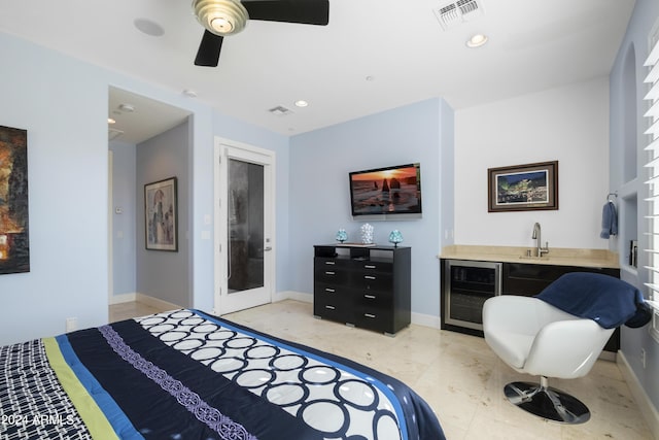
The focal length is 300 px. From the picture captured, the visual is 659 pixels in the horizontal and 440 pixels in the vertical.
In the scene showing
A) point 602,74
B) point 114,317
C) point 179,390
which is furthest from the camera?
point 114,317

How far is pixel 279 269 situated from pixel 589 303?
13.0 feet

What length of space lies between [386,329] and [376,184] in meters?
1.84

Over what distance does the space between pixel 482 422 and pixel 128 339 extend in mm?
2200

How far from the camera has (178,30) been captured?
2.41 meters

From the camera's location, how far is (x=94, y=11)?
2.21 metres

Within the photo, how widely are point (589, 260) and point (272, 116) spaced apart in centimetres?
420

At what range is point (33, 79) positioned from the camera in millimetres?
2582

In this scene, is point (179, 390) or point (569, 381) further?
point (569, 381)

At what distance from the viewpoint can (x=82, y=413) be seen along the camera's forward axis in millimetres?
987

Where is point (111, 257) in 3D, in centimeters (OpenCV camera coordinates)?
(-357, 61, 493)

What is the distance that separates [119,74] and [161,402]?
334 centimetres

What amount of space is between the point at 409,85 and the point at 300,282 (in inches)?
132

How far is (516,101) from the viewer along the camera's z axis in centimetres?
365

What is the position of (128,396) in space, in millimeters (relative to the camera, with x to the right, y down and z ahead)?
(-741, 648, 1105)

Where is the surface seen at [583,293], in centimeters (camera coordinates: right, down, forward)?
(186, 54, 220)

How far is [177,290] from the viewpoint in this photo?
423cm

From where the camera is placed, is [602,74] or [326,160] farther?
[326,160]

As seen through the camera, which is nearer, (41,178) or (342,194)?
(41,178)

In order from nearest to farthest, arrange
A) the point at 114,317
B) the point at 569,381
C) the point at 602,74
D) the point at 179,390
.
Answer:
the point at 179,390, the point at 569,381, the point at 602,74, the point at 114,317

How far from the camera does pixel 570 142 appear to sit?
3332 mm

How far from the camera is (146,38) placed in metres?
2.53

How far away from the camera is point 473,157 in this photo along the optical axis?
3.96 m
